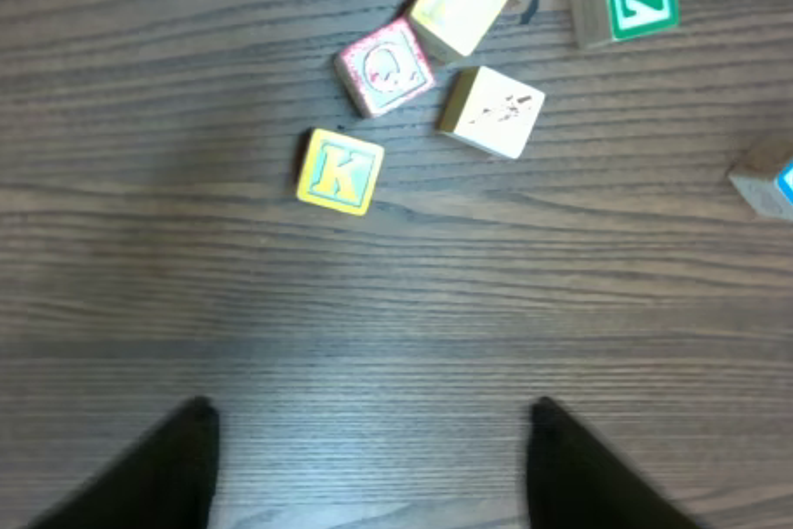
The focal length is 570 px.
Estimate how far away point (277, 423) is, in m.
0.28
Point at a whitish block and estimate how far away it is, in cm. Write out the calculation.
Position in the image: (494, 105)
Opposite edges: (477, 147), (507, 77)
Size in the image = √((507 - 477)² + (147 - 77)²) = 76 px
Real size ≈ 3.1 cm
Depth = focal length × real size / size in the image = 570 × 3.1 / 76 = 23.2 cm
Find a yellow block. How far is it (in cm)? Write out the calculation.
Position in the image: (345, 159)
Opposite edges: (305, 163), (375, 183)
Size in the image = √((375 - 305)² + (183 - 163)²) = 73 px
Real size ≈ 2.9 cm
Depth = focal length × real size / size in the image = 570 × 2.9 / 73 = 22.6 cm
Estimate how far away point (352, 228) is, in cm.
26.4
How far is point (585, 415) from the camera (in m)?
0.30
